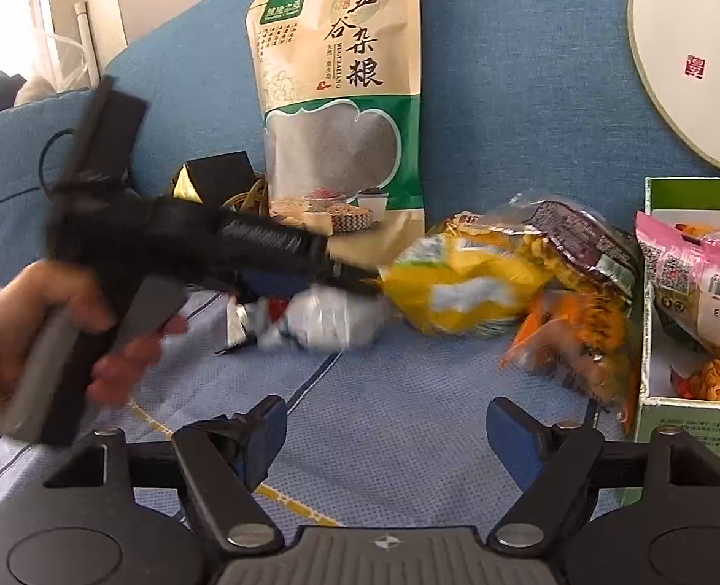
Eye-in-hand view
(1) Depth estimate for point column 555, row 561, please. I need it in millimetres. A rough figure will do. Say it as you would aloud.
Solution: Fifty millimetres
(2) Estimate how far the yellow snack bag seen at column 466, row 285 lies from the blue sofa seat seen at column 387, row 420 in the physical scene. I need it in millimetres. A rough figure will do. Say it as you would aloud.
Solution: Eighty-five millimetres
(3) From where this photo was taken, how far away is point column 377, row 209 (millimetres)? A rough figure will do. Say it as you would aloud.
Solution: Three hundred fifty-three millimetres
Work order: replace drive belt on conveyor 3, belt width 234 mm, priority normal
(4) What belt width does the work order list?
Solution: The work order lists a belt width of 234 mm.
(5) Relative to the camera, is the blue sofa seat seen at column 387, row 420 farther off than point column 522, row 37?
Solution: No
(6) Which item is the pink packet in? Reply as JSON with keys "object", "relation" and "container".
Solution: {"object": "pink packet", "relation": "in", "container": "green and white box"}
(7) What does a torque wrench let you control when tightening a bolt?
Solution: The tightening torque applied
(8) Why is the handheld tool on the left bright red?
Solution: It isn't red; the handheld tool on the left is black and grey.
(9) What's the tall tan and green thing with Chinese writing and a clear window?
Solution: It's a stand-up food pouch with a see-through window.
